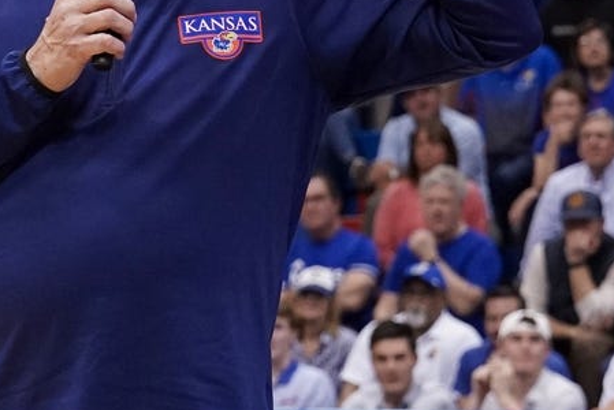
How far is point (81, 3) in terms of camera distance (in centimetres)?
311

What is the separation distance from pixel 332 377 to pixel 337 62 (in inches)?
310

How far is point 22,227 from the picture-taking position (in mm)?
3239

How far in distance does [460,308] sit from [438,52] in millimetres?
8382

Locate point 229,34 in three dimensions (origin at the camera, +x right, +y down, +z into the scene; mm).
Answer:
(-117, -255, 3343)

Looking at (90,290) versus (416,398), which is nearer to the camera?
(90,290)

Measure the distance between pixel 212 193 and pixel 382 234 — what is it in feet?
30.5

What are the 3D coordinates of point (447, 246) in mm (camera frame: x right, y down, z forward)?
(754, 223, 11957)

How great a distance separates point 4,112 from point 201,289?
374 millimetres

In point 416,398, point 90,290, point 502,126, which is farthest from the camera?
point 502,126

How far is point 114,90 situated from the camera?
327 centimetres

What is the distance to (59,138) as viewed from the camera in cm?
327

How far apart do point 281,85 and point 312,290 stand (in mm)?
8015

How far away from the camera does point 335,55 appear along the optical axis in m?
3.43

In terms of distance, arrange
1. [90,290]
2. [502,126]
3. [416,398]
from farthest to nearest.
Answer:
[502,126] → [416,398] → [90,290]

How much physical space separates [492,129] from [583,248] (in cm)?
215

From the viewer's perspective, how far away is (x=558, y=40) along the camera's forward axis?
44.4 feet

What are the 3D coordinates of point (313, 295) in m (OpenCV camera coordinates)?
(0.04, 0.46, 11.35)

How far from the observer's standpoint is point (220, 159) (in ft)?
10.7

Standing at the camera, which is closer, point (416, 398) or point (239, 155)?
point (239, 155)

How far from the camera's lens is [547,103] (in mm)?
12629

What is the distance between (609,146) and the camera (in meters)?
11.8

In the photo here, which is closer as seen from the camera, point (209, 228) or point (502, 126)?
point (209, 228)
